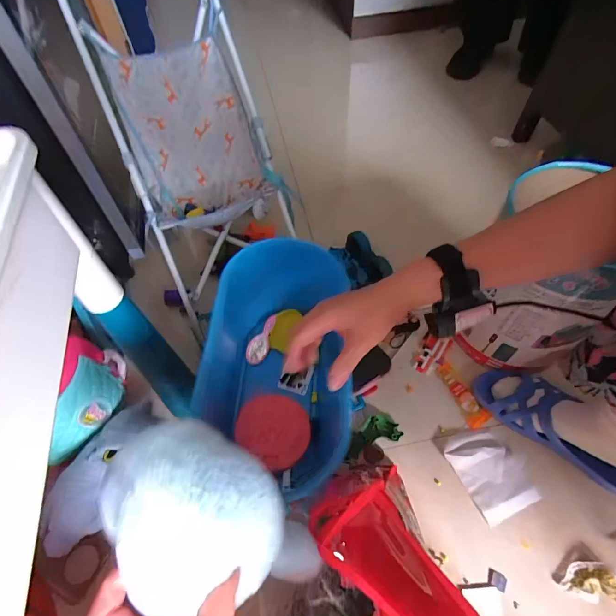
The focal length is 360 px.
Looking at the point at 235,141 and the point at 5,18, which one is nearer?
the point at 5,18

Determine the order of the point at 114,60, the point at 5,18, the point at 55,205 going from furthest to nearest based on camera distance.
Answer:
1. the point at 114,60
2. the point at 5,18
3. the point at 55,205

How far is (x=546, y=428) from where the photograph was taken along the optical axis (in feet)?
1.89

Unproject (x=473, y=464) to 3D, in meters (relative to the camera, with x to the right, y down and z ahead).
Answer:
(0.268, 0.255, 0.581)

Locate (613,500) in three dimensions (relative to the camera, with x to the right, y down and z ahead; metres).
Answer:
(0.461, 0.291, 0.543)

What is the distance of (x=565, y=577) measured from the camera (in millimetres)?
496

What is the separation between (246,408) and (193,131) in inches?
21.30

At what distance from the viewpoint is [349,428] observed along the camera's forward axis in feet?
2.04

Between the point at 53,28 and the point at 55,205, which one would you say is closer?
the point at 55,205

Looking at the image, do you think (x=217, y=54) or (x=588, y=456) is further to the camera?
(x=217, y=54)

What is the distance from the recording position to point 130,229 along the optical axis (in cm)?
74.4

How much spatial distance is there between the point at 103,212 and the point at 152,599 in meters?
0.67

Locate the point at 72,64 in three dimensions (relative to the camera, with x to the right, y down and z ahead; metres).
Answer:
(-0.543, -0.558, 0.852)

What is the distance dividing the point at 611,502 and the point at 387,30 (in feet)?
5.88

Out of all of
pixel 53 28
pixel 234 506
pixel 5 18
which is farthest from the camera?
pixel 53 28

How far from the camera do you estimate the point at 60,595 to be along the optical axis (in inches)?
19.13

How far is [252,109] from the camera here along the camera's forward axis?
2.142 ft

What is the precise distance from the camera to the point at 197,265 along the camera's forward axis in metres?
0.91

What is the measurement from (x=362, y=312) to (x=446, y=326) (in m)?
0.10

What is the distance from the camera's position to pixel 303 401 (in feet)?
2.10

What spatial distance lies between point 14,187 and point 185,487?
22.6 cm

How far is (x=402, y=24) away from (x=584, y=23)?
898mm

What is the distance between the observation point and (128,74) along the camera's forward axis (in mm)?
650
